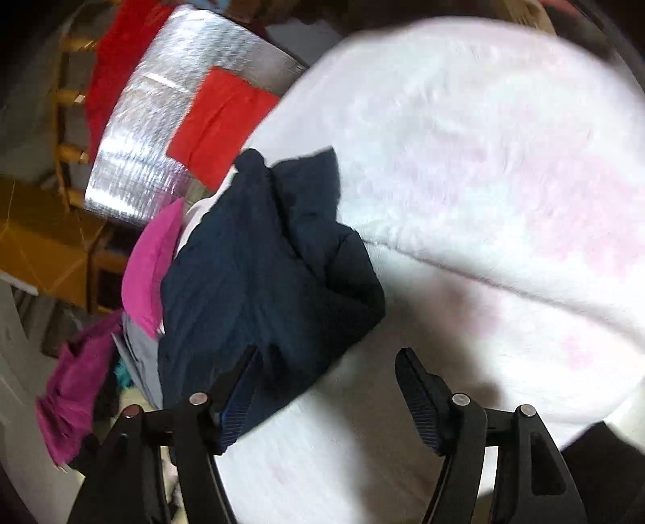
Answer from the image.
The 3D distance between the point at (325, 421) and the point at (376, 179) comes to 7.7 inches.
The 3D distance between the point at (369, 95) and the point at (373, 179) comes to 5.9 inches.
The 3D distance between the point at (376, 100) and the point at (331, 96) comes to 5.2 inches.
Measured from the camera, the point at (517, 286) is 3.8 inches away.
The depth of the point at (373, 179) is 7.6 inches.
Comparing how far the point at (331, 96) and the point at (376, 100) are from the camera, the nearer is the point at (376, 100).
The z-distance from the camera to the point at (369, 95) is 9.3 inches.
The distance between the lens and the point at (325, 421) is 6.4 inches.
